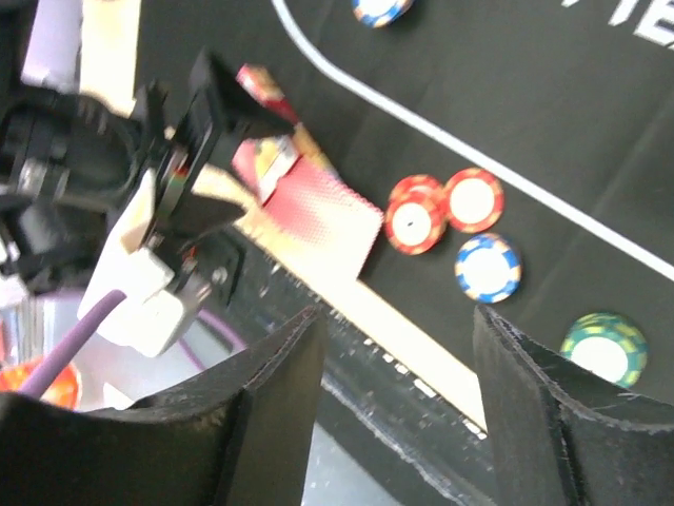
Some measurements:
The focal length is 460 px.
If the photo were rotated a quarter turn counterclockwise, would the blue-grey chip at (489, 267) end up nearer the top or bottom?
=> top
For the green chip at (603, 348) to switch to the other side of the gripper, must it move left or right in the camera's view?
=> left
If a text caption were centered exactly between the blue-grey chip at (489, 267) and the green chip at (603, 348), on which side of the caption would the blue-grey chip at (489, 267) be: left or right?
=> left
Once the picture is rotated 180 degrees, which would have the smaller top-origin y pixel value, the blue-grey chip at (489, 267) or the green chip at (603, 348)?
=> the green chip
